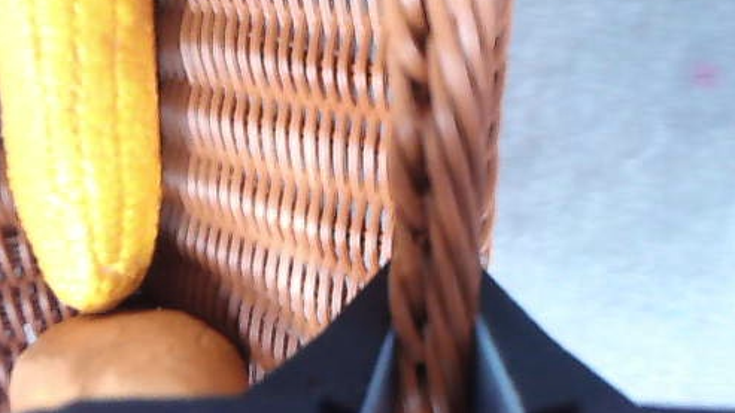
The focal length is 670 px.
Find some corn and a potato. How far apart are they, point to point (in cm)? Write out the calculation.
Corn: at (67, 70), depth ≈ 18.8 cm
Potato: at (127, 358), depth ≈ 19.7 cm
Difference across the image ≈ 8.4 cm
Depth difference = 19.7 - 18.8 = 0.9 cm
Distance = √(difference across the image² + depth difference²) = √(8.4² + 0.9²) = 8.4 cm
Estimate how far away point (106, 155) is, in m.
0.20
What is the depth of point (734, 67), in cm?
27.1
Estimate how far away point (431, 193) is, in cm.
9.8
